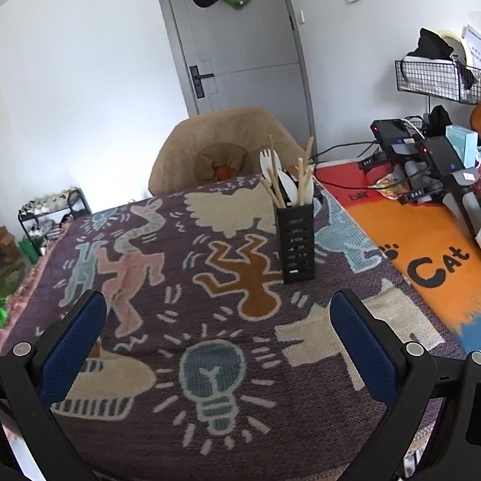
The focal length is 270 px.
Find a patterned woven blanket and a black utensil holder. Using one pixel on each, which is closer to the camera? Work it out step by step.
Patterned woven blanket: at (221, 372), depth ~ 25.4 cm
Black utensil holder: at (294, 222), depth ~ 30.4 cm
Compare the depths: 25.4 < 30.4
Answer: patterned woven blanket
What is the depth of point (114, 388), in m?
0.253
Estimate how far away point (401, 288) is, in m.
0.270
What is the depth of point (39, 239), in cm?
189.0
